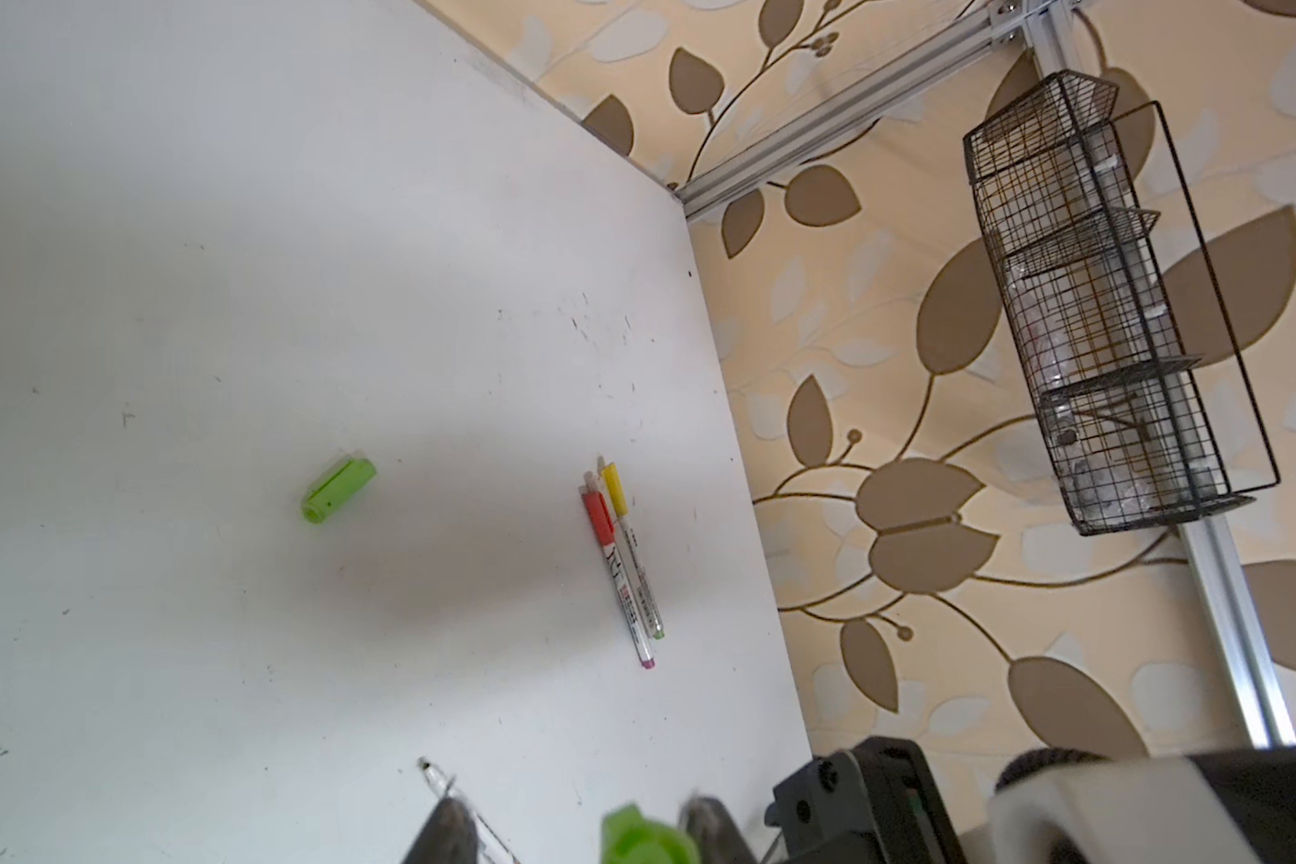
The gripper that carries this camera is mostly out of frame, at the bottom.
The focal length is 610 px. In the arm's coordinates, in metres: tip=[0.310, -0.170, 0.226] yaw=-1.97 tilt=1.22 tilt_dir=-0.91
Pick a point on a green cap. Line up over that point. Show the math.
Green cap: pixel (337, 488)
Where the gripper would land: (93, 833)
Offset right in the picture ≈ 0.052 m
Offset up in the picture ≈ 0.138 m
Picture right, in the arm's axes = (cos(yaw), sin(yaw)) = (cos(-1.97), sin(-1.97)) = (-0.389, -0.921)
Picture up, in the arm's axes = (-sin(yaw), cos(yaw)) = (0.921, -0.389)
Move = offset right × picture right + offset up × picture up = 0.052 × (-0.389, -0.921) + 0.138 × (0.921, -0.389) = (0.107, -0.102) m
Target = tip + move = (0.310, -0.170) + (0.107, -0.102) = (0.417, -0.272) m
Length of the move = √(0.107² + (-0.102)²) = 0.148 m
Lined up already (within 0.02 m)? 0.148 ≥ 0.02, so no
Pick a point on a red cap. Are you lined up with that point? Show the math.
Red cap: pixel (594, 499)
Where the gripper would land: (93, 833)
Offset right in the picture ≈ 0.255 m
Offset up in the picture ≈ 0.212 m
Picture right, in the arm's axes = (cos(yaw), sin(yaw)) = (cos(-1.97), sin(-1.97)) = (-0.389, -0.921)
Picture up, in the arm's axes = (-sin(yaw), cos(yaw)) = (0.921, -0.389)
Move = offset right × picture right + offset up × picture up = 0.255 × (-0.389, -0.921) + 0.212 × (0.921, -0.389) = (0.096, -0.317) m
Target = tip + move = (0.310, -0.170) + (0.096, -0.317) = (0.406, -0.487) m
Length of the move = √(0.096² + (-0.317)²) = 0.331 m
Lined up (within 0.02 m)? 0.331 ≥ 0.02, so no
